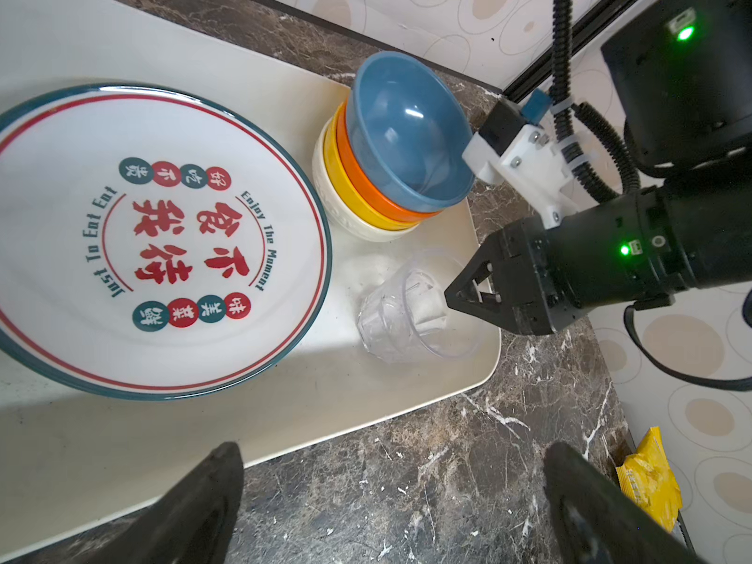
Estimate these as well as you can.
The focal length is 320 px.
**Question:** After a 10 cm push forward along its pointing axis, is the end effector still shy of the blue bowl near x=408, y=126? (Y/N)
**Answer:** Y

**Question:** Horizontal and vertical move so the jaws point at the round white plate near x=139, y=249 in centimetres? No need to be exact.
**Answer:** left 16 cm, up 1 cm

**Question:** is the blue bowl near x=408, y=126 left of the jaws
(Y/N)
**Answer:** N

**Question:** Question for the scene: gripper goes 5.9 cm ahead in its facing direction — is the round white plate near x=139, y=249 still beyond it? (Y/N)
**Answer:** Y

**Question:** The blue bowl near x=408, y=126 relative to the end effector axis, up/down, as seen from the wrist camera in centimetres? No need to be exact.
**Answer:** up 8 cm

